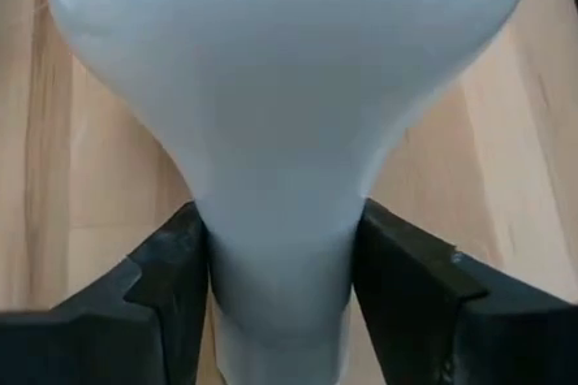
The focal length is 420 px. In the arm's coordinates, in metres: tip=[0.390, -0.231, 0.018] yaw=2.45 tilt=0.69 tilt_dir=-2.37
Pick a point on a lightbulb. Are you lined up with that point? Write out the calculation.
Lightbulb: pixel (277, 48)
Spot straight below the gripper: (275, 226)
Gap right in the image ≈ -0.009 m
Gap up in the image ≈ 0.016 m
Image right, in the arm's axes = (cos(yaw), sin(yaw)) = (cos(2.45), sin(2.45)) = (-0.770, 0.638)
Image up, in the arm's axes = (-sin(yaw), cos(yaw)) = (-0.638, -0.770)
Move = gap right * image right + gap up * image up = -0.009 * (-0.770, 0.638) + 0.016 * (-0.638, -0.770) = (-0.003, -0.018) m
New position = tip + move = (0.390, -0.231) + (-0.003, -0.018) = (0.387, -0.249) m
Distance to move = sqrt((-0.003)^2 + (-0.018)^2) = 0.018 m
Lined up (within 0.02 m)? 0.018 < 0.02, so yes
